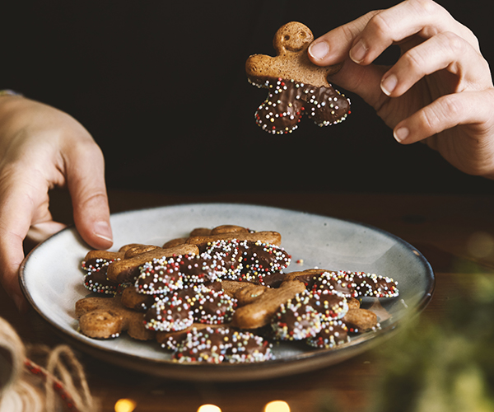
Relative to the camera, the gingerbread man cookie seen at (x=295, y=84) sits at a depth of 424 millimeters.
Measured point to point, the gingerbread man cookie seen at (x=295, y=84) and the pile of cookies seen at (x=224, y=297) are 147 millimeters apart.
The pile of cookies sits 372 millimeters from the camera.
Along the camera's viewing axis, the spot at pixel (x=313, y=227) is 481 millimeters out.
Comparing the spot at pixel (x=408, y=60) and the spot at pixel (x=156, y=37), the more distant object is the spot at pixel (x=156, y=37).
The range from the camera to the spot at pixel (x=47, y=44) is 628 millimeters.
